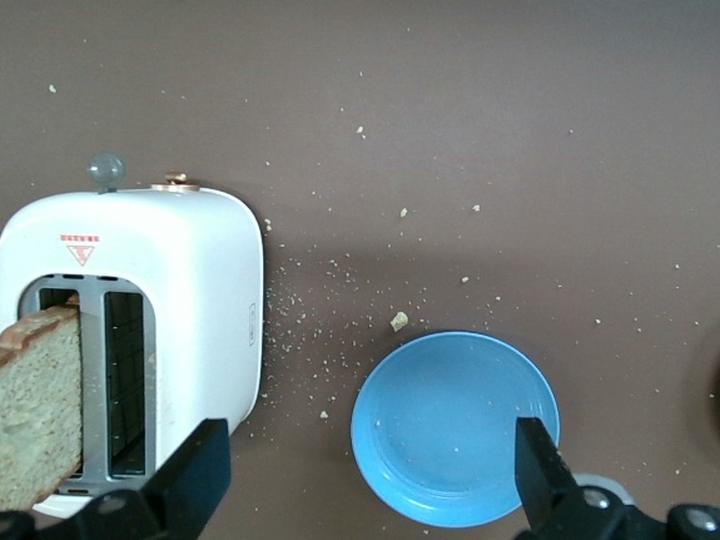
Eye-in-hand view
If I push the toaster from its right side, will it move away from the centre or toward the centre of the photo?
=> away from the centre
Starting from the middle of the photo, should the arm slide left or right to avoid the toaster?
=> right
